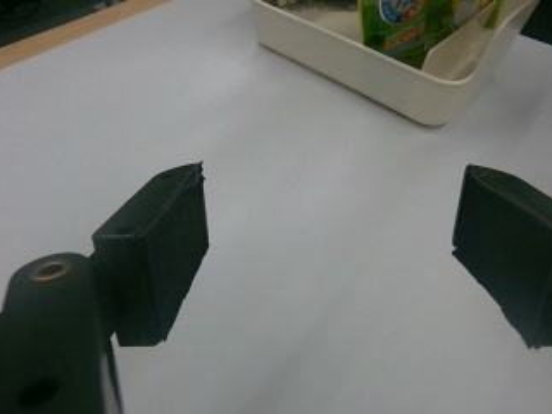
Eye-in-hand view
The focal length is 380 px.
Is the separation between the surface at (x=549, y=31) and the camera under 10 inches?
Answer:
no
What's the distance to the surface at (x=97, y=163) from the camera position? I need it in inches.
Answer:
11.3 inches
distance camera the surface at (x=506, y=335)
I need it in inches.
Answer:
7.9 inches
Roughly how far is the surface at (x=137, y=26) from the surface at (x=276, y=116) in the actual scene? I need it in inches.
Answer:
8.2 inches
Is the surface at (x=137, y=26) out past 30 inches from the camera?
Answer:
no
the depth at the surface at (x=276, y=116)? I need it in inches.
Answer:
12.6 inches
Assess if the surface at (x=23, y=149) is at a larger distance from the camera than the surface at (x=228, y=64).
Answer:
no
